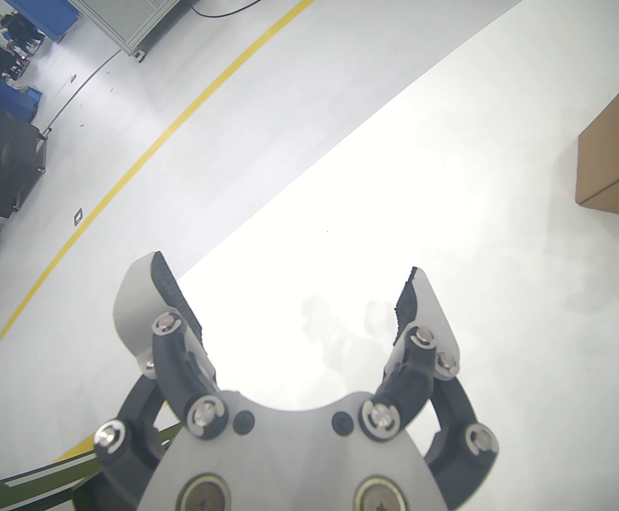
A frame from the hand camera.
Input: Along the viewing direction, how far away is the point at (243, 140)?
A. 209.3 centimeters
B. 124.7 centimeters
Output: B
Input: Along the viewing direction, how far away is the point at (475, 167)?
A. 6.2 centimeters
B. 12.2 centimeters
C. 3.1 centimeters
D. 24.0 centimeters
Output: D
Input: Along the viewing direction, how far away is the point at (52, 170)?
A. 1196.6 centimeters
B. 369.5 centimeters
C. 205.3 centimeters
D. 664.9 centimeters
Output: C
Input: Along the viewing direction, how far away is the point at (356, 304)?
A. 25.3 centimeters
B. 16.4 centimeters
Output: A
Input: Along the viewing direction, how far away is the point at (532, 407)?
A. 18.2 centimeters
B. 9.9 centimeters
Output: A
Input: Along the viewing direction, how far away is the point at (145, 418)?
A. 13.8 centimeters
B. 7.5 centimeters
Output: B
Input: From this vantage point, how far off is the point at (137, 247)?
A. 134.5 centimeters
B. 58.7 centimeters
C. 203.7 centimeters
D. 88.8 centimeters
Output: A
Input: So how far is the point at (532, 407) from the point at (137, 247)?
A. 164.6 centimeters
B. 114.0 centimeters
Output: A
